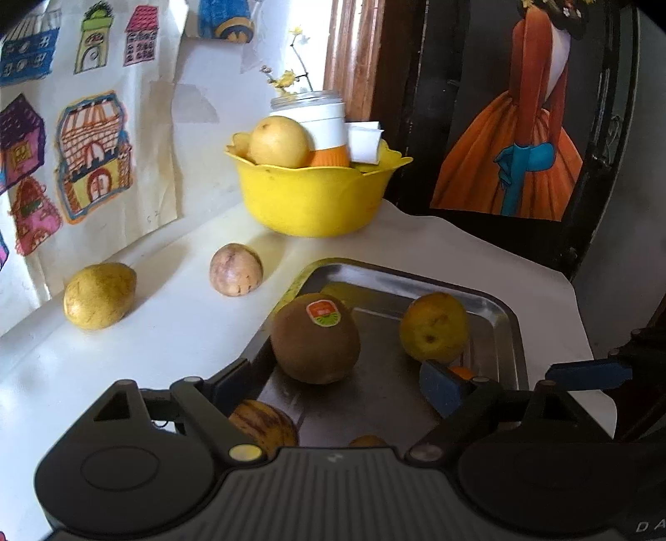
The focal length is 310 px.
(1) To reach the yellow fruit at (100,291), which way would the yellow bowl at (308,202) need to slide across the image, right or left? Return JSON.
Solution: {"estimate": "left"}
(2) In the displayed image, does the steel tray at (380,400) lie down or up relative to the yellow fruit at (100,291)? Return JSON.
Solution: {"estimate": "down"}
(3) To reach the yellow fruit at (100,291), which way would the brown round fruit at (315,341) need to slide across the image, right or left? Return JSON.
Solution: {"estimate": "left"}
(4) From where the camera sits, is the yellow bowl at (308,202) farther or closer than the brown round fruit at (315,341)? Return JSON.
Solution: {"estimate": "farther"}
